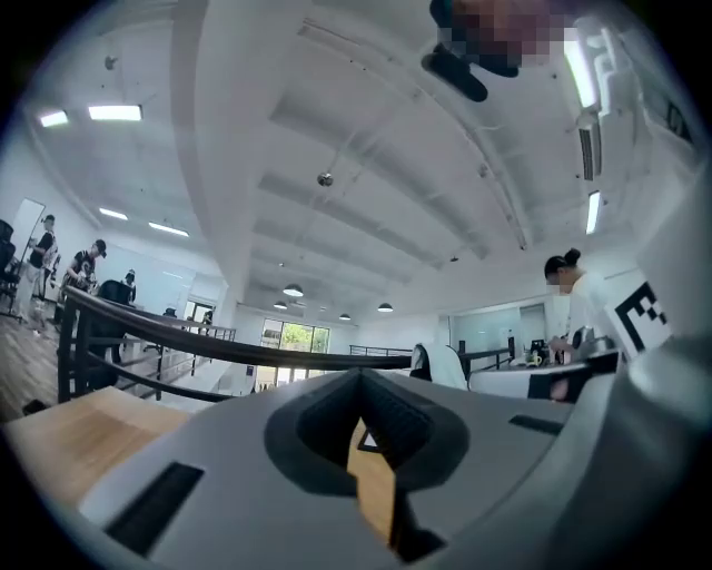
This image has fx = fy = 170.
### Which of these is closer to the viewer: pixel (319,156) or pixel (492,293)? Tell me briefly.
Pixel (319,156) is nearer the lens.

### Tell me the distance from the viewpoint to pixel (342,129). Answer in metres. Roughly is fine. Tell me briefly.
1.7 metres or so.

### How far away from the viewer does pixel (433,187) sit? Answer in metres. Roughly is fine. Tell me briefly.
Roughly 2.4 metres.

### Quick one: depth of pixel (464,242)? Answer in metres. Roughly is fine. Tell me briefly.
About 3.3 metres from the camera.

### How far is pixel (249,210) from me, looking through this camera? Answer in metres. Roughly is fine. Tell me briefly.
Roughly 2.9 metres.

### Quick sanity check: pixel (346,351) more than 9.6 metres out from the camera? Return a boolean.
False

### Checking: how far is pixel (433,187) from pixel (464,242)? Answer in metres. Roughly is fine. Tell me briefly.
Around 1.6 metres.

